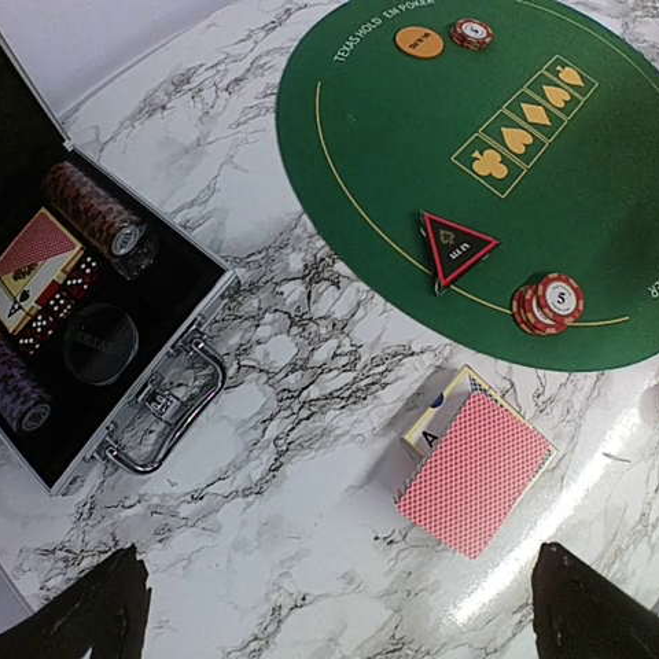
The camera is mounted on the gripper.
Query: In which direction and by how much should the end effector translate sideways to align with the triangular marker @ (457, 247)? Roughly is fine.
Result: right by 9 cm
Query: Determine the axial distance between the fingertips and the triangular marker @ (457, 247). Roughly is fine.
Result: ~27 cm
